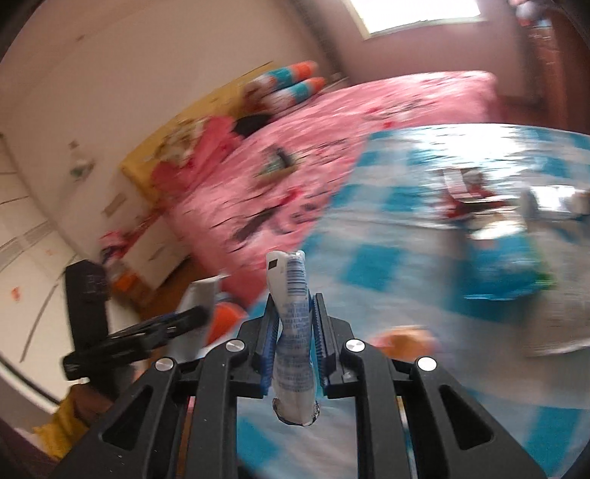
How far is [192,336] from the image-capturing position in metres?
0.20

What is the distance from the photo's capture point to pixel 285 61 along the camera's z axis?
87.76 inches

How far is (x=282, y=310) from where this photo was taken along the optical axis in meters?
0.10

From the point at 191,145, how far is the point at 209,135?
163 mm

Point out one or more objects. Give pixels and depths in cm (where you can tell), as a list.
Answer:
- grey packet (198, 294): 21.0 cm
- blue packet (498, 264): 12.8 cm
- flat pale bag (563, 317)
- white snack bag (292, 332): 9.6 cm

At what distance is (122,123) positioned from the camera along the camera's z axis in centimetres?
147.0

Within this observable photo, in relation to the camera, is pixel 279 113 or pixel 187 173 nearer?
pixel 187 173

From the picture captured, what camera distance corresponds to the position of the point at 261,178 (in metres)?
0.87

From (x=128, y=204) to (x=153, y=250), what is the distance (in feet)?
1.89

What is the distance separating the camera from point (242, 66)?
6.492 ft

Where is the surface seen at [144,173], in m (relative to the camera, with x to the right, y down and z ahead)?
(-1.304, -0.569, 1.658)

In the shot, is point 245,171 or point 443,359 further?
point 245,171

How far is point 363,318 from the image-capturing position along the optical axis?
201 millimetres

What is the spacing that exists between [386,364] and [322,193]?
21.91 inches

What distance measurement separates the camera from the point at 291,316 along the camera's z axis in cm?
9.8

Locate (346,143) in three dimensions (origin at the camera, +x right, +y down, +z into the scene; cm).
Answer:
(17.7, -33.5, 75.2)

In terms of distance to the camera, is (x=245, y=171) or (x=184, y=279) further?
(x=184, y=279)

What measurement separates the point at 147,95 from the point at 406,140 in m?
2.26
